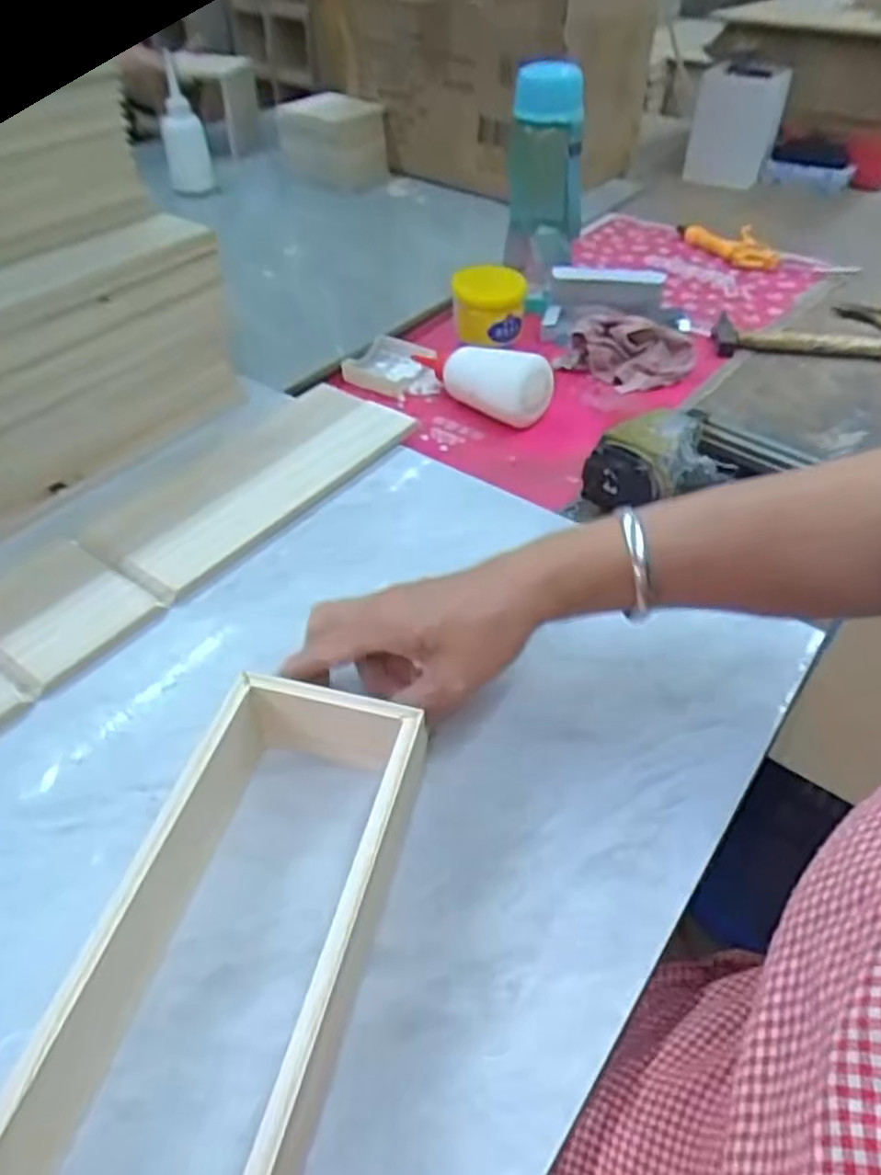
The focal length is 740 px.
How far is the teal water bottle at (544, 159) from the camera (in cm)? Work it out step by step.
Opposite edges: (549, 59), (541, 286)
Physical size: about 24.4 cm
Size in pixels = sqrt((549 - 541)^2 + (286 - 59)^2) = 227 px
Distance = focal length * physical size / size in pixels = 740 * 24.4 / 227 = 79.5 cm
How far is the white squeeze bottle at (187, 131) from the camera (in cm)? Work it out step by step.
Opposite edges: (166, 48), (198, 195)
Physical size: about 22.1 cm
Size in pixels = sqrt((198 - 166)^2 + (195 - 48)^2) = 150 px
Distance = focal length * physical size / size in pixels = 740 * 22.1 / 150 = 109.0 cm
